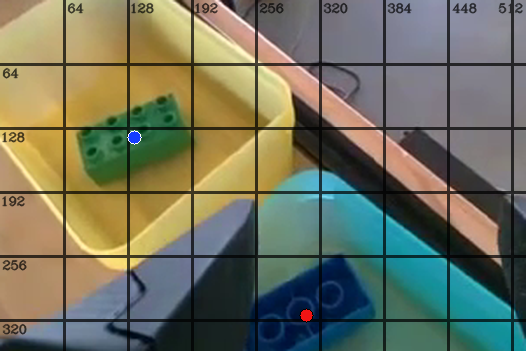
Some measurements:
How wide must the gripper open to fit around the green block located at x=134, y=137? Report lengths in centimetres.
3.8
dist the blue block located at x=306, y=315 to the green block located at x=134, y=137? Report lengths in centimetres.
15.7
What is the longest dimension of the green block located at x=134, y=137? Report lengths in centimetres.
6.3
